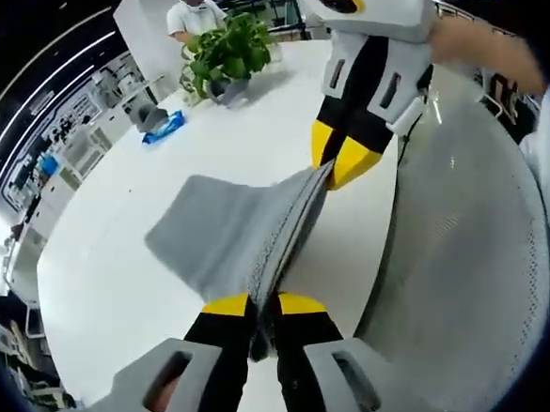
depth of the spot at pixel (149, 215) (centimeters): 37
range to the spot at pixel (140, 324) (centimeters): 23
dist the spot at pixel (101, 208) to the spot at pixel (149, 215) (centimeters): 29
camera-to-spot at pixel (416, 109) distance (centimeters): 9
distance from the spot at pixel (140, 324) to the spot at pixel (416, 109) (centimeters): 43
